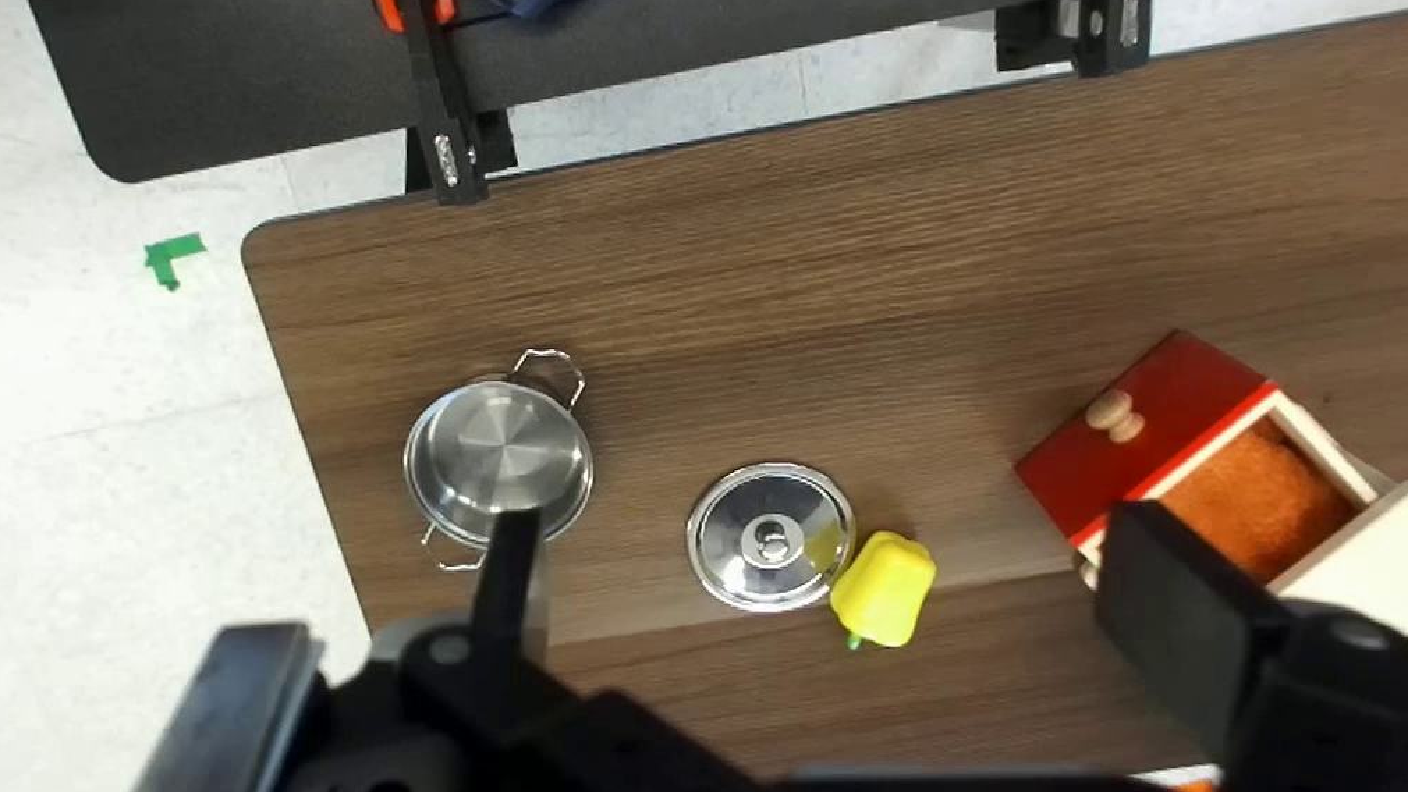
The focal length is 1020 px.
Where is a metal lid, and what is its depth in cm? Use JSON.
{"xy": [769, 528], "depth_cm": 59.0}
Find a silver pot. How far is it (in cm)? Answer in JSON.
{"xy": [496, 458], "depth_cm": 57.4}
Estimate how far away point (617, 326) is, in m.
0.55
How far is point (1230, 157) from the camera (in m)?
0.51
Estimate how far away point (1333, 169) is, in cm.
50.8
